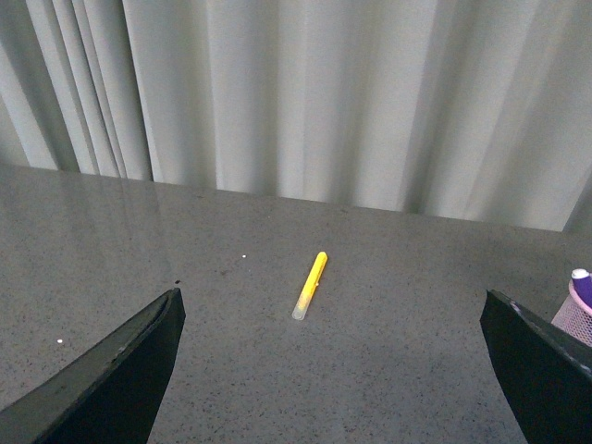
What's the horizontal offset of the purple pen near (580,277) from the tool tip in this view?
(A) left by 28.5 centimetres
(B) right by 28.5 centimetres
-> B
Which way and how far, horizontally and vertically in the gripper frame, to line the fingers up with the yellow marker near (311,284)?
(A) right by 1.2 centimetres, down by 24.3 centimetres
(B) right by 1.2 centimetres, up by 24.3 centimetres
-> A
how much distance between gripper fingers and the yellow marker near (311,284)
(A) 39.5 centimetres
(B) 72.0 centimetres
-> A
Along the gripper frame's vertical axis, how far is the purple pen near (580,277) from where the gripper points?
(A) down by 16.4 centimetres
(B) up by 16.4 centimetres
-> A
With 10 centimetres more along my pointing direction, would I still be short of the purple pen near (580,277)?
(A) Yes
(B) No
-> A
